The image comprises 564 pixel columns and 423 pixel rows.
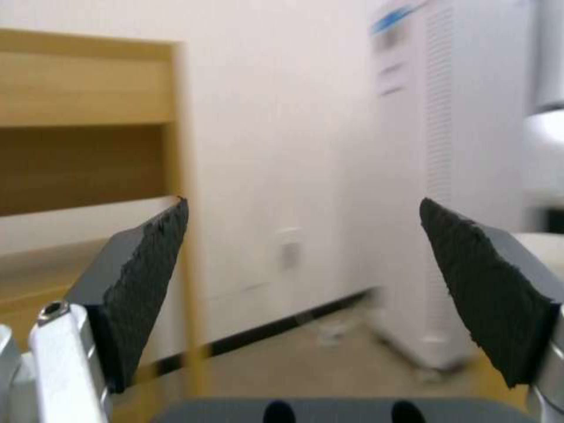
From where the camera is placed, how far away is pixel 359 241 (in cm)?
159.4

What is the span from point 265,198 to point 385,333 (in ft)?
2.222

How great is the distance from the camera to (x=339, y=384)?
3.462 ft

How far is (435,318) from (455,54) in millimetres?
658

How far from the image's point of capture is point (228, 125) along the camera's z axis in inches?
48.35

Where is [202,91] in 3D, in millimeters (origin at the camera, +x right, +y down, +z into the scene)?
(-328, -373, 1172)

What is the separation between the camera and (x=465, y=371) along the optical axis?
1079 mm

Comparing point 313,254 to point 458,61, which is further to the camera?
point 313,254

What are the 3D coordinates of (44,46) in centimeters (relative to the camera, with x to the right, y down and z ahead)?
(-35.2, -18.4, 41.7)

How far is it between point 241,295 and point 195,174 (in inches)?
18.42

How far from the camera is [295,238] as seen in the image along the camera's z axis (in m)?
1.422

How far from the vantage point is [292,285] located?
1439 mm

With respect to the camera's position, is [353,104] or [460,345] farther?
[353,104]

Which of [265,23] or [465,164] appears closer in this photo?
[465,164]

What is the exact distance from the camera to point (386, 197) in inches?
43.46

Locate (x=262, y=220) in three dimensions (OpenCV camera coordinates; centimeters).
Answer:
(-9.3, 2.9, 133.9)

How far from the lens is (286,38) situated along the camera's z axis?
4.268ft

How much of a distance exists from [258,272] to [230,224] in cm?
22.4

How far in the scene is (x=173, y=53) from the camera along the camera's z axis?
0.490m

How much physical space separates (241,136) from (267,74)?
0.245 metres

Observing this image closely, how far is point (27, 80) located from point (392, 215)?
3.427 ft
